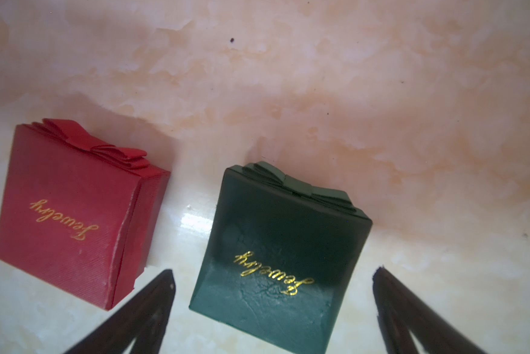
| the red jewelry box at (84, 194) distance (gripper tips) | 11.9 centimeters. |
| the dark green jewelry box at (290, 232) side-to-side offset | Right by 0.9 centimeters. |
| estimated depth of the dark green jewelry box at (290, 232) | 10.9 centimeters. |
| the dark green jewelry box at (290, 232) height off gripper centerline, wrist view | Up by 1.0 centimeters. |
